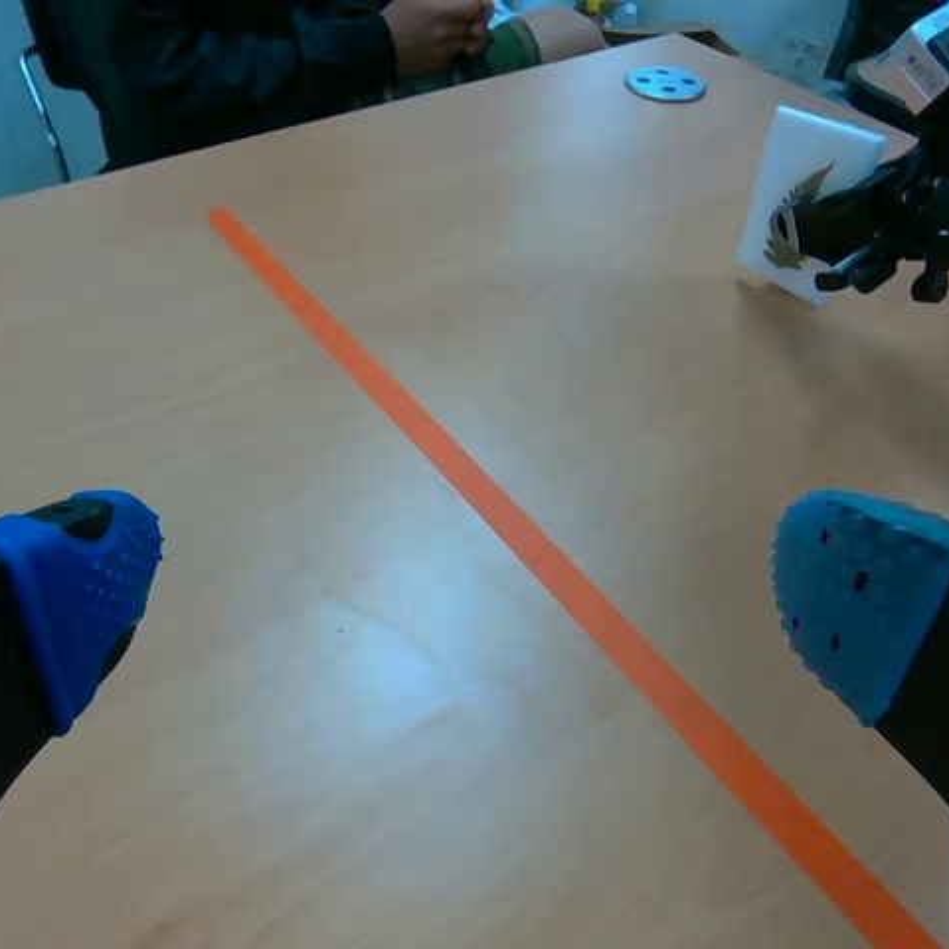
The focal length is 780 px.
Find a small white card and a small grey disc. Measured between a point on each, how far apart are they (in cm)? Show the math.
Small white card: at (819, 157), depth ~ 42.1 cm
Small grey disc: at (665, 84), depth ~ 68.8 cm
Difference across the image ~ 18.1 cm
Depth difference = 68.8 - 42.1 = 26.7 cm
Distance = sqrt(difference across the image**2 + depth difference**2) = sqrt(18.1**2 + 26.7**2) = 32.3 cm
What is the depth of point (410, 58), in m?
0.853
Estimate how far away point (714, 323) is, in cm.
47.2
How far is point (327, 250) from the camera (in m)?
0.513
